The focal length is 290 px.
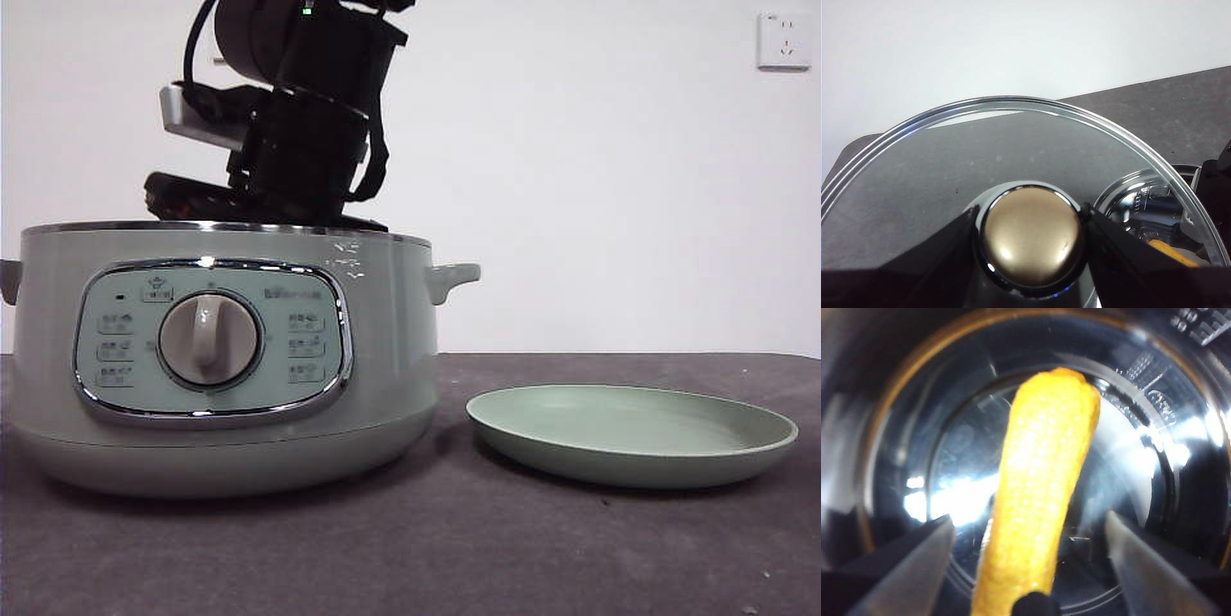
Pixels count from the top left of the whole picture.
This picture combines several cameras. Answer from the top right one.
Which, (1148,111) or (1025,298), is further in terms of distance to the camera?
(1148,111)

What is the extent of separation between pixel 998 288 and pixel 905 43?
69.7 centimetres

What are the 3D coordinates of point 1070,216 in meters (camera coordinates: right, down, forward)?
(0.015, 0.024, 0.113)

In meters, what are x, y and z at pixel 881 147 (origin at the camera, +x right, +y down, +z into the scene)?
(-0.088, -0.004, 0.172)

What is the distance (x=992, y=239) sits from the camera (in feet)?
0.353

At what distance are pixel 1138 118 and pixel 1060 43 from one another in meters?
0.264

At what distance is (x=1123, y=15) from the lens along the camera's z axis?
68.5cm

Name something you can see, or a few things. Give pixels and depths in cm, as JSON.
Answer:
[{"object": "lid", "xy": [1013, 128], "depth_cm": 77.1}]

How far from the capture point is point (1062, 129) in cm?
73.2

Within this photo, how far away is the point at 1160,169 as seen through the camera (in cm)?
18.4

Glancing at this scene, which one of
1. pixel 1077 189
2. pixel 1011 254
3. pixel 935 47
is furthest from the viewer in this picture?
pixel 935 47

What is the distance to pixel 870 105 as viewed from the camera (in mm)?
762

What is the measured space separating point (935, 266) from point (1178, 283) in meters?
0.064

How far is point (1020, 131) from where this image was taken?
75.9cm

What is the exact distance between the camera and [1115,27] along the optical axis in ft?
2.299

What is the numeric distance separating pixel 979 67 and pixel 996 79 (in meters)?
0.053

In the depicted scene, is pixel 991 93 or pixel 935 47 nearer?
pixel 935 47

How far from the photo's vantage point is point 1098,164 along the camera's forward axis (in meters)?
0.622
